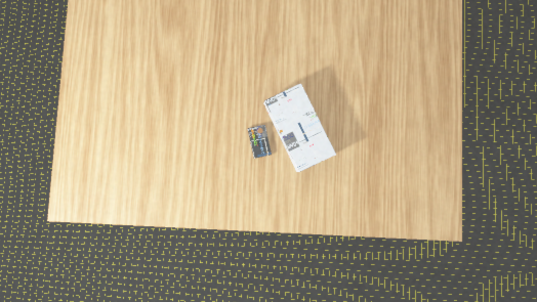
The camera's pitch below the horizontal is 87 degrees.
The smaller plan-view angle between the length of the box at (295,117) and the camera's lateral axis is 64 degrees.
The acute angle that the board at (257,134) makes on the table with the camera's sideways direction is 78 degrees.
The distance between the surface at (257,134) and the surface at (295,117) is 3.7 inches.
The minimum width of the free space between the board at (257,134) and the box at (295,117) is 0.7 inches.
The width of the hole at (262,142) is 0.8 inches.
